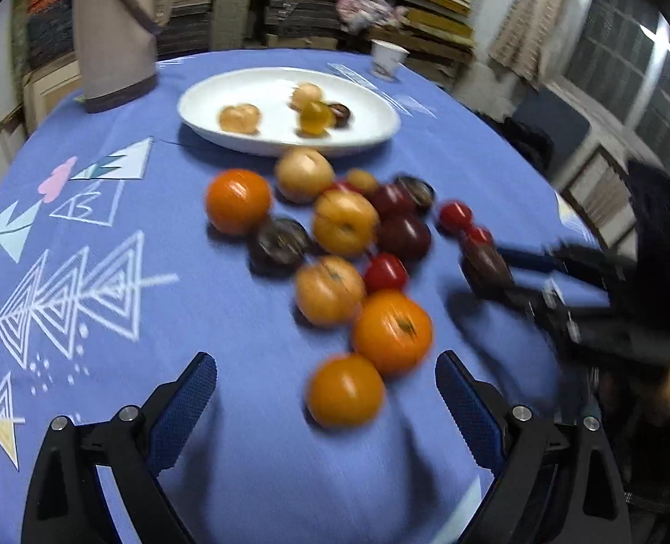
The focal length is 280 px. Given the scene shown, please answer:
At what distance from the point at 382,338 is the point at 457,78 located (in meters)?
2.034

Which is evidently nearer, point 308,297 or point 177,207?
point 308,297

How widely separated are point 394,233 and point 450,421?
0.410 ft

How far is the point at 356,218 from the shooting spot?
174 millimetres

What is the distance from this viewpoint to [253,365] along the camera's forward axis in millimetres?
145

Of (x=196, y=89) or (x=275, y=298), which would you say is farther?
(x=196, y=89)

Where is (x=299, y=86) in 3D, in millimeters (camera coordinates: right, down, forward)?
(-42, -233, 300)

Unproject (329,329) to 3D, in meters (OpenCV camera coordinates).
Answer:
(-0.003, 0.034, 0.167)

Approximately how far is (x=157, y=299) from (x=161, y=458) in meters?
0.119

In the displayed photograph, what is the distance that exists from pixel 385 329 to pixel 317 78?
0.395 meters

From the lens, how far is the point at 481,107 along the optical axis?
4.595 ft

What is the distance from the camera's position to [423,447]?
132 mm

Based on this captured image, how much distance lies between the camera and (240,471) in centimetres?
10.9

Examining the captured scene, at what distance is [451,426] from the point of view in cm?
14.1

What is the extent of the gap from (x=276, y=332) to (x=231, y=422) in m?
0.059

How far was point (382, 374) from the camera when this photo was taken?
0.456 feet

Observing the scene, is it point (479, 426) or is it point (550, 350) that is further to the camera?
point (550, 350)

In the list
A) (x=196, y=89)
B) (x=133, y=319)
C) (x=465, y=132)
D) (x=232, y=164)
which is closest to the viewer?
(x=133, y=319)

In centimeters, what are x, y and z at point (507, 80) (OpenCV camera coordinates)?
(102.0, -111.7, 114.6)

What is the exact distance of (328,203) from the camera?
0.578 feet

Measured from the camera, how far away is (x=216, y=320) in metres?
0.156

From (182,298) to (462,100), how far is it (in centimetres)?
201.5

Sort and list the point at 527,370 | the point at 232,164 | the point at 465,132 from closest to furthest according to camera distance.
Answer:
the point at 527,370 → the point at 232,164 → the point at 465,132
